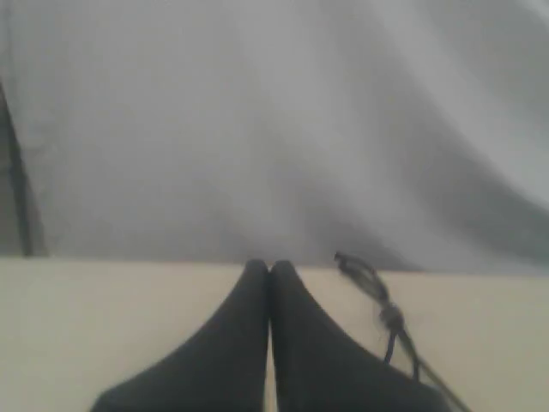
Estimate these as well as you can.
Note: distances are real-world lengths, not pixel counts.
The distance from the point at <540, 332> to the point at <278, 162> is 48.6 centimeters.
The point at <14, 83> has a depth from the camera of 70.3 centimeters.
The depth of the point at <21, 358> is 44.8 centimeters.
